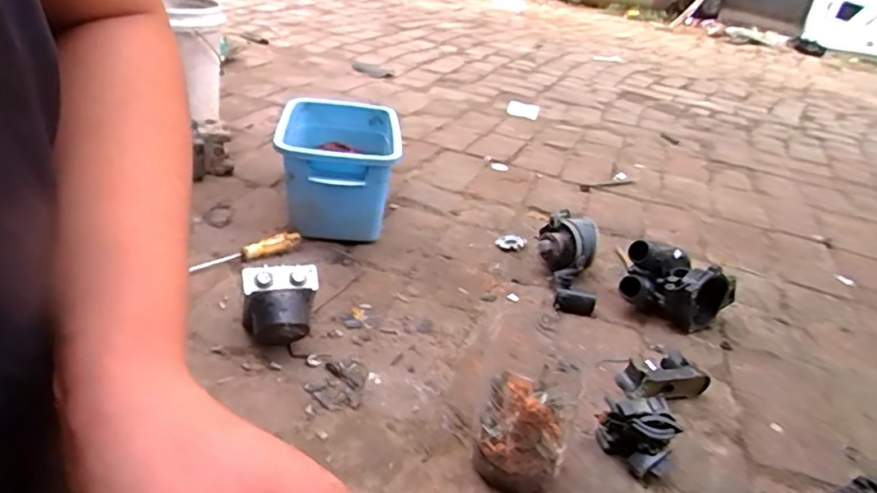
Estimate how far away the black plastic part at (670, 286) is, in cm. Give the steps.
Edges: (627, 250), (734, 300)
Real size: about 17.9 cm
Size in pixels = sqrt((734 - 627)^2 + (300 - 250)^2) = 118 px
Focal length: about 600 px
Distance from the camera = focal length * real size / size in pixels = 600 * 17.9 / 118 = 91.0 cm
